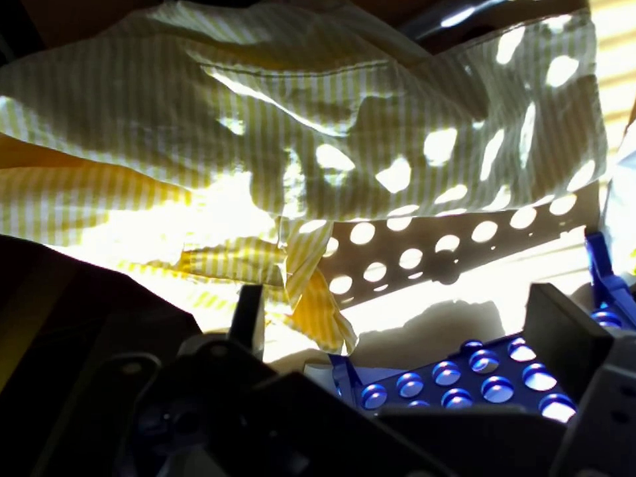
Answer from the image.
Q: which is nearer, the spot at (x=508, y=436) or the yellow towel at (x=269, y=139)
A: spot at (x=508, y=436)
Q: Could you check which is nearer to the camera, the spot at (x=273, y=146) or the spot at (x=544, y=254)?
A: spot at (x=273, y=146)
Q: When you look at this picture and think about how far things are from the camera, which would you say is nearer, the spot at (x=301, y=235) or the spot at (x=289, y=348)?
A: spot at (x=301, y=235)
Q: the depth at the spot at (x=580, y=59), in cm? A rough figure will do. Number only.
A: 36
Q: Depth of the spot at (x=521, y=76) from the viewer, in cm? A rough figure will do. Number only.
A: 36
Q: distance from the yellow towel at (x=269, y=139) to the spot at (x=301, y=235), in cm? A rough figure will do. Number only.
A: 9
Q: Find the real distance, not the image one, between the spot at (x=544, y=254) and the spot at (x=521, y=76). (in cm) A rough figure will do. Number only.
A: 18
